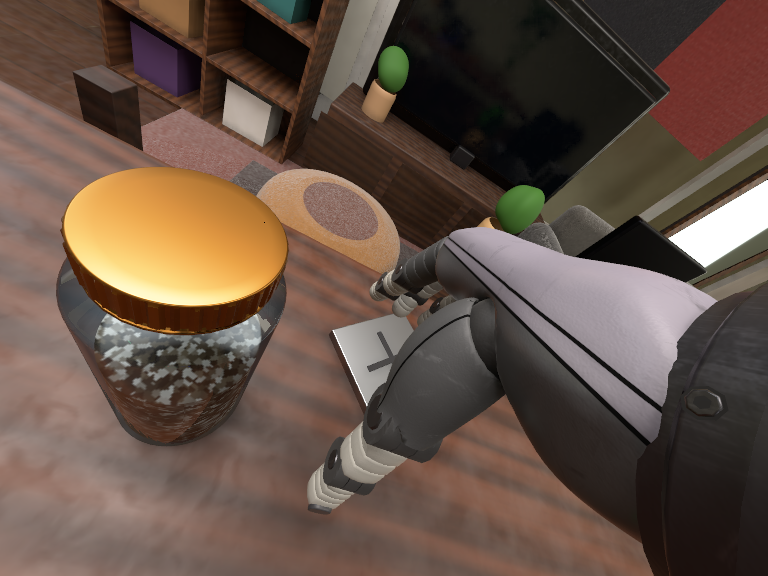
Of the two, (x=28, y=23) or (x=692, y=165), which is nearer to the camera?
(x=28, y=23)

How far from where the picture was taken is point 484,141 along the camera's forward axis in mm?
1709

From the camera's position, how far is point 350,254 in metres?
1.19

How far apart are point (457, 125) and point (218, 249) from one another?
73.29 inches

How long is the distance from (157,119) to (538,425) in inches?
79.82

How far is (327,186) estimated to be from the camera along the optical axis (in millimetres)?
1354

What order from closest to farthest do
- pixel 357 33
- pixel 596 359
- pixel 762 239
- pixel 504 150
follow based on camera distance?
pixel 596 359
pixel 504 150
pixel 357 33
pixel 762 239

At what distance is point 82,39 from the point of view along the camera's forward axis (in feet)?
5.08

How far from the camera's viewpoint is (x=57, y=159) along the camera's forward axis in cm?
34.2

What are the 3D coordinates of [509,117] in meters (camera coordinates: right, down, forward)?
(0.692, -0.939, 1.605)

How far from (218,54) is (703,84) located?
2.65 meters

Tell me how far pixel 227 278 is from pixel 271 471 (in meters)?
0.24

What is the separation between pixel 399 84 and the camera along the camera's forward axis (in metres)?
1.45

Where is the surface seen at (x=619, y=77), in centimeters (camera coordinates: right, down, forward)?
(114.7, -102.5, 141.8)

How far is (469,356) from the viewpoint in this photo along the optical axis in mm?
73

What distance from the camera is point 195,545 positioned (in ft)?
0.73

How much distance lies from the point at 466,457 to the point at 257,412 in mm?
270

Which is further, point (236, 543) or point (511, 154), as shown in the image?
point (511, 154)

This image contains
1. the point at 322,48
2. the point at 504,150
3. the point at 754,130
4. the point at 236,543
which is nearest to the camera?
the point at 236,543

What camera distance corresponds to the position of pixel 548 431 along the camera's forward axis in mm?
54

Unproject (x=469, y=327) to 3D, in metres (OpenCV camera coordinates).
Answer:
(0.022, 0.010, 0.075)

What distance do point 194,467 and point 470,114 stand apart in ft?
6.19

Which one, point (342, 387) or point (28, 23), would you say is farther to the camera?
point (28, 23)
